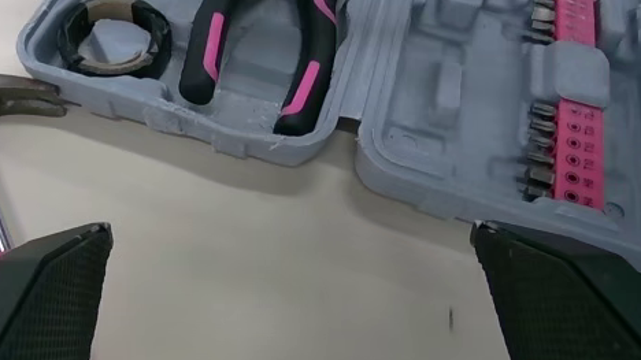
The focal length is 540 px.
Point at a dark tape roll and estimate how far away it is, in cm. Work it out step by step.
Pixel: (73, 39)
Edges: (58, 34), (170, 38)
Span in the image = sqrt((170 - 58)**2 + (38 - 34)**2) = 112 px
True span ~ 4.2 cm
Depth = focal length * true span / span in the image = 540 * 4.2 / 112 = 20.2 cm
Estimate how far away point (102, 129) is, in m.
0.199
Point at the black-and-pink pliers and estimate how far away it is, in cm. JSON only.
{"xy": [230, 11], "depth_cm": 21.0}
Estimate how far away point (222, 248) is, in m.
0.177
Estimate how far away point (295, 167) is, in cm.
19.2
